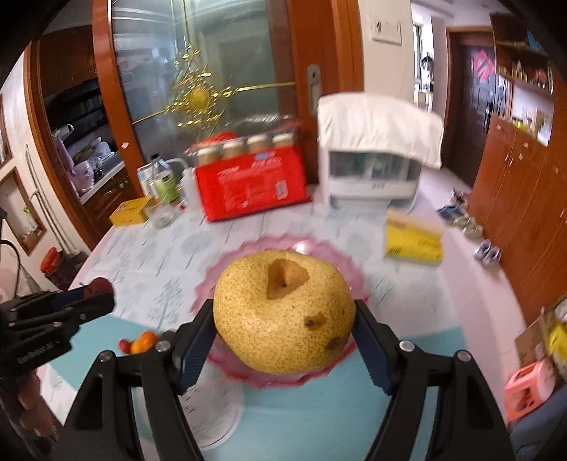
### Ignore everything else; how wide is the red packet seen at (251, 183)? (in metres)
approximately 0.152 metres

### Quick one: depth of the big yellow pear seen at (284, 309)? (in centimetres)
approximately 8.4 centimetres

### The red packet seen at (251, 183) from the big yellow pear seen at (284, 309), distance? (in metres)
approximately 0.487 metres

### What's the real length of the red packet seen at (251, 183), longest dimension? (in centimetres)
approximately 27.8 centimetres

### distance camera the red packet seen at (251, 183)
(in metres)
approximately 0.529 metres

